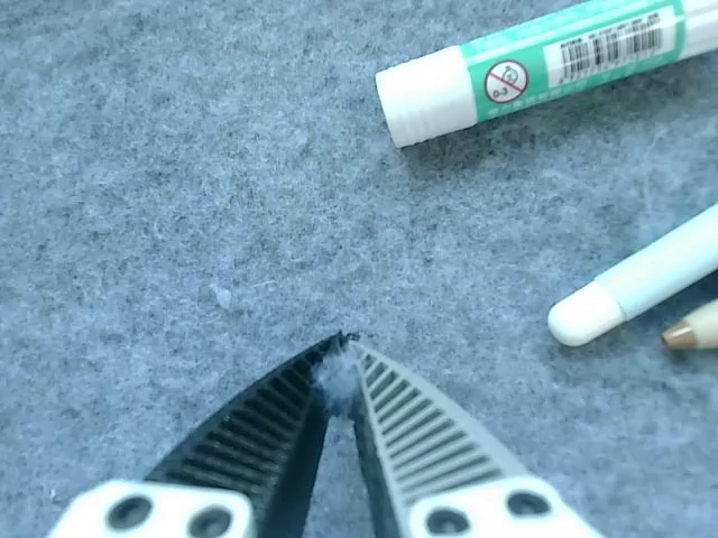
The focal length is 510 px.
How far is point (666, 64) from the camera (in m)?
0.122
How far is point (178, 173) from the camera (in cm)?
15.2
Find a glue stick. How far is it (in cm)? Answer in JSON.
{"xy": [539, 67], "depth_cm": 11.9}
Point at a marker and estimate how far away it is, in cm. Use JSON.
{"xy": [634, 286], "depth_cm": 11.5}
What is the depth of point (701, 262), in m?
0.113
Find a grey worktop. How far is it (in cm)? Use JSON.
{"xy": [169, 168], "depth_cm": 15.2}
